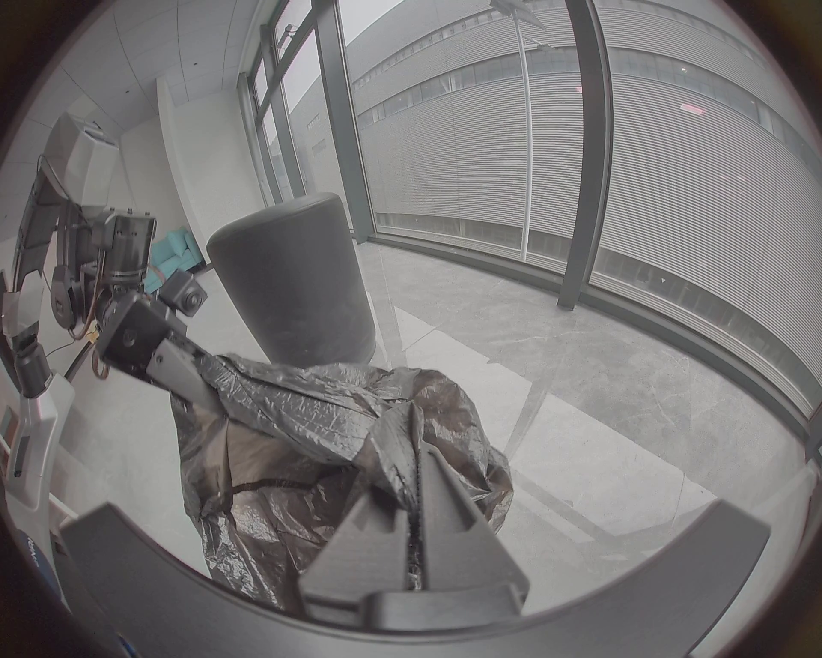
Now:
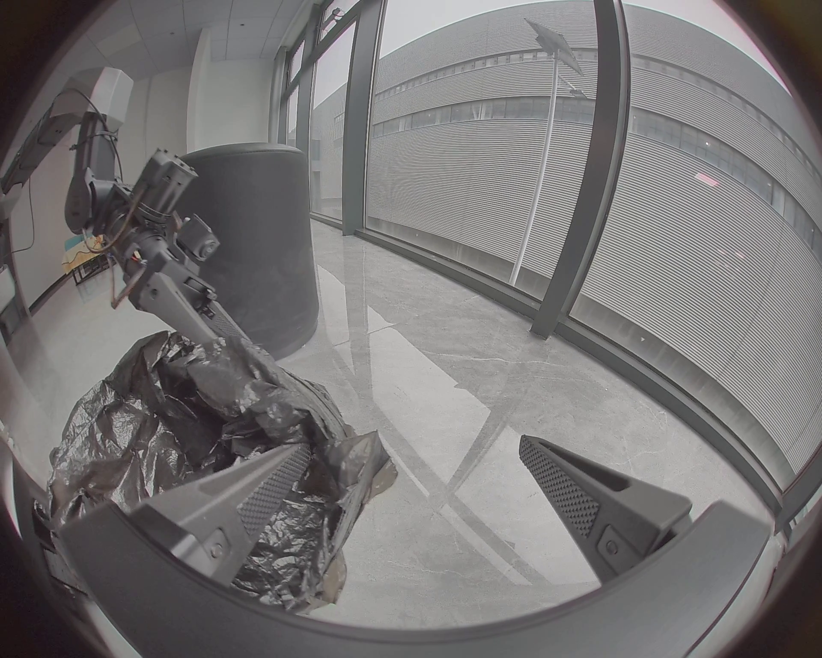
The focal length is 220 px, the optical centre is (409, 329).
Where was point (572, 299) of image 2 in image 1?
[589, 269]
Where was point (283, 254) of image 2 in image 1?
[347, 291]
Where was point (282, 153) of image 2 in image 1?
[327, 204]
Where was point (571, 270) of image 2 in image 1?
[585, 247]
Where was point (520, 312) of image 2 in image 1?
[544, 288]
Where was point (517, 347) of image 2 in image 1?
[549, 322]
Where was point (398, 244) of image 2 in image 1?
[416, 243]
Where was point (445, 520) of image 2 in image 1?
[526, 471]
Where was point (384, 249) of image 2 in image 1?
[403, 250]
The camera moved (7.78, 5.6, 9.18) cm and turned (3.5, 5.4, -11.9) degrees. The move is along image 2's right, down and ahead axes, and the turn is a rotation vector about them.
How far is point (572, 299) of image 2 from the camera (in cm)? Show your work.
Match in image 1: (589, 269)
Lens distortion: too large to triangulate
Depth by eye ≈ 64.7 cm
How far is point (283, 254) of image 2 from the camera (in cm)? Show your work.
Match in image 1: (347, 291)
Lens distortion: too large to triangulate
Depth by eye ≈ 38.0 cm
